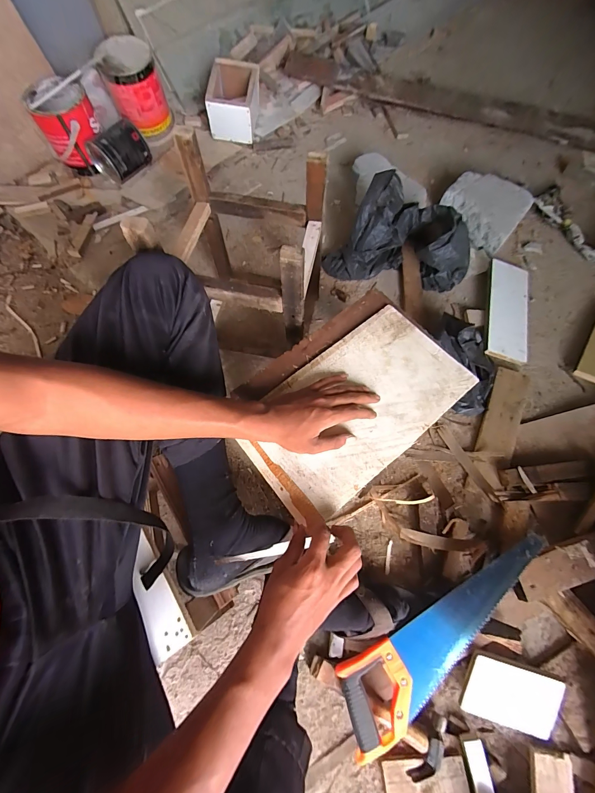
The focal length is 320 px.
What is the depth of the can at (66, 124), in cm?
86.6
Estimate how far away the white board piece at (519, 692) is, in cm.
51.4
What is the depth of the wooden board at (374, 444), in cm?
47.1
